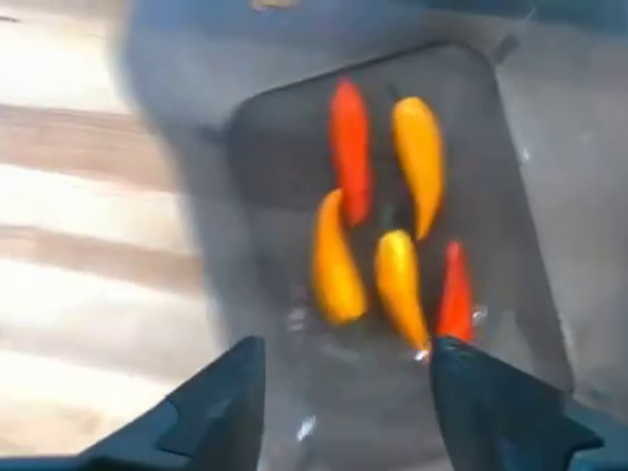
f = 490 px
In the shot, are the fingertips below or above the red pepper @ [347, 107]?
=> below
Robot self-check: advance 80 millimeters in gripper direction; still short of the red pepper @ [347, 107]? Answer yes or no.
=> yes
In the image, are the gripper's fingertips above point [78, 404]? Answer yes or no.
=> yes
